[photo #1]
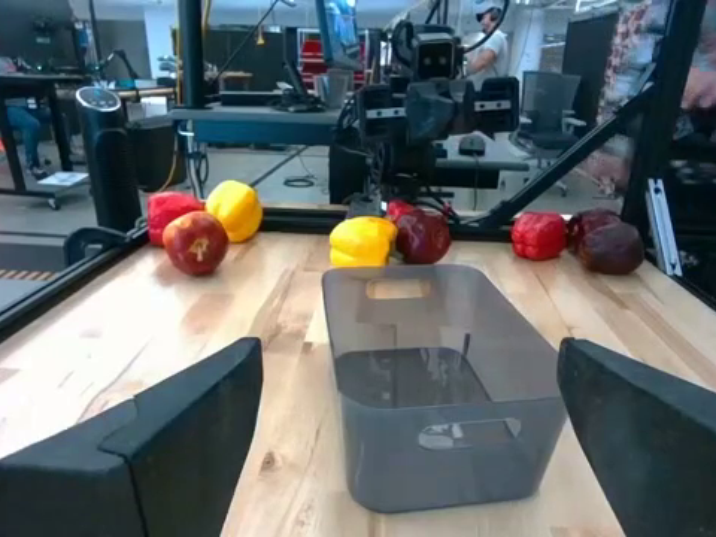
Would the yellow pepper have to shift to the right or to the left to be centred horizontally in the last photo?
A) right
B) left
A)
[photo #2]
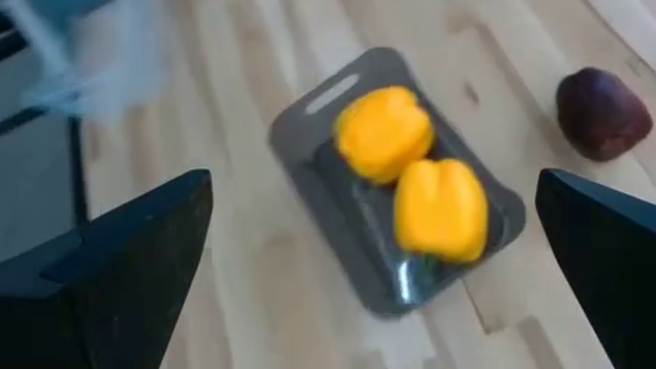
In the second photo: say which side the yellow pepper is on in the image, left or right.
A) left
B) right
B)
